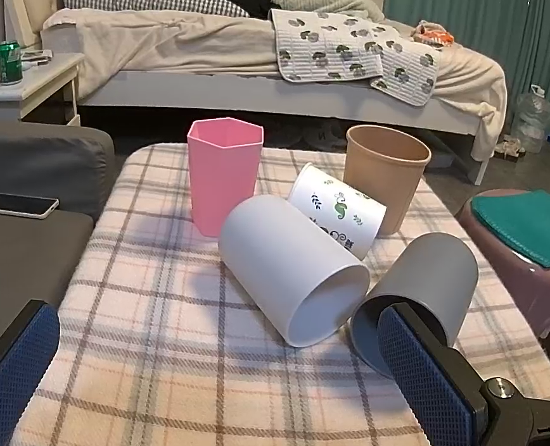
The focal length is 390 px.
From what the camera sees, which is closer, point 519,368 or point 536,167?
point 519,368

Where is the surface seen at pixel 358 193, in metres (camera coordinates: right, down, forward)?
(0.072, -0.024, 0.333)

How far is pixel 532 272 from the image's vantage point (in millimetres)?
461

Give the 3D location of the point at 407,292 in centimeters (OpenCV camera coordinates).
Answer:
(8.1, 4.3, 22.5)

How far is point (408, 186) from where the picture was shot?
0.36 metres

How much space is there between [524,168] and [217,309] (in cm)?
247.5

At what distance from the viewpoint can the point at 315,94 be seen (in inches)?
54.72

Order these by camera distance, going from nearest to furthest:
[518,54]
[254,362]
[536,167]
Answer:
[254,362], [536,167], [518,54]

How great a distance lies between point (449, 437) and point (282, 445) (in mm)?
153

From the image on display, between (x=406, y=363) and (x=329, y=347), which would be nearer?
(x=406, y=363)

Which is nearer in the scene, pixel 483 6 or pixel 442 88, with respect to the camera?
pixel 442 88

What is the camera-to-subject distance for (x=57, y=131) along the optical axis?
2.128 feet

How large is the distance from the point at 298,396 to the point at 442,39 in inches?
68.73

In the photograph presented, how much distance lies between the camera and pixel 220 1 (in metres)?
1.32

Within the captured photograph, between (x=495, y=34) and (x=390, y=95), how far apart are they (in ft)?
7.77

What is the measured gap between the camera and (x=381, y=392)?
9.27 inches

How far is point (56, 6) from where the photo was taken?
1.22m

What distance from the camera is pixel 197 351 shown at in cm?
24.5

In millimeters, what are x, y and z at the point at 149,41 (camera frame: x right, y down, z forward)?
(-432, -644, 1223)

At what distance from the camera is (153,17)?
4.051 ft

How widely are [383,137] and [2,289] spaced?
560 millimetres

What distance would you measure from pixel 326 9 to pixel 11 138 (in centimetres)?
145.8

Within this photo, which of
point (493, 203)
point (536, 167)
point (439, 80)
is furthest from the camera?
point (536, 167)
